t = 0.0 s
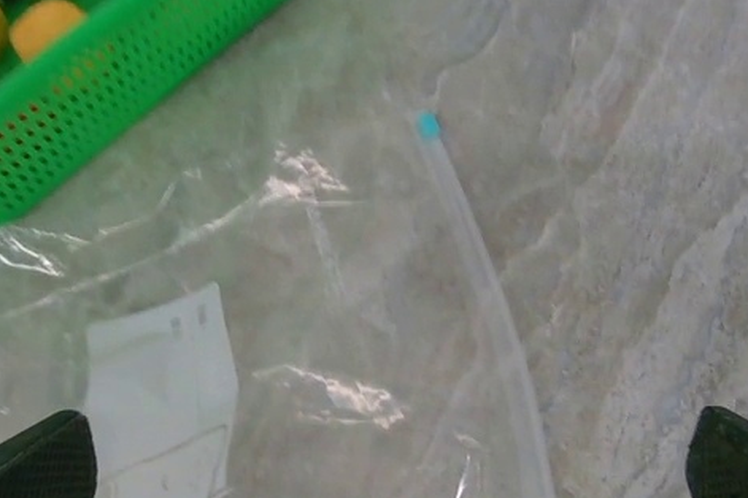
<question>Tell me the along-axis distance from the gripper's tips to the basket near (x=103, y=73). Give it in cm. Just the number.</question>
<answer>27.2</answer>
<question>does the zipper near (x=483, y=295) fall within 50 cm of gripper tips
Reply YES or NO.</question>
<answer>YES</answer>
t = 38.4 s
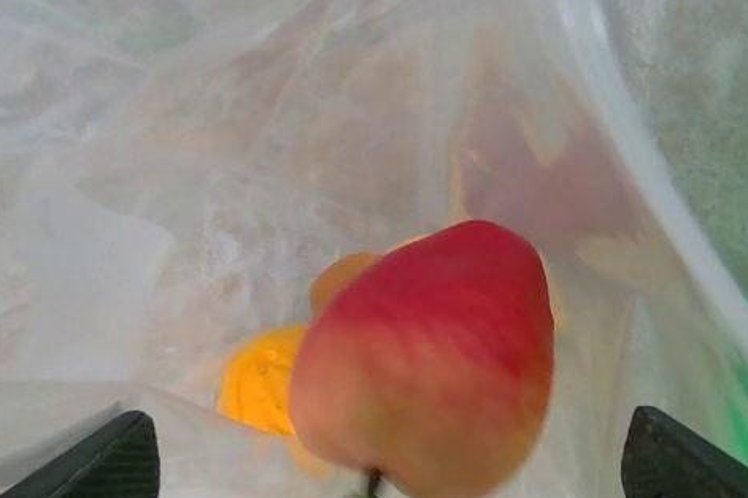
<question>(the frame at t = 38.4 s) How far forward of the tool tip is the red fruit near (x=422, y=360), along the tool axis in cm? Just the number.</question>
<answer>3.8</answer>
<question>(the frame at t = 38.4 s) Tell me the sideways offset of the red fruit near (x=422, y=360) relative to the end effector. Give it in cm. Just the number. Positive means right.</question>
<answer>+0.7</answer>
